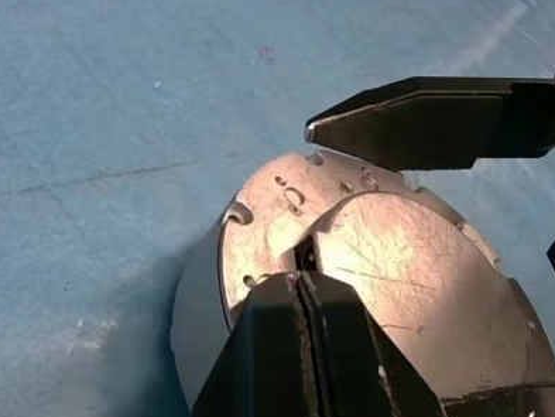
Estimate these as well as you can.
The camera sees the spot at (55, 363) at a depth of 130 mm.
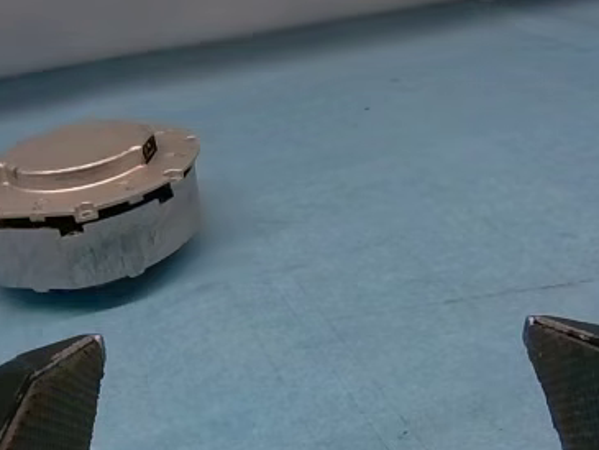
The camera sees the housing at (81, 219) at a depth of 213 mm.
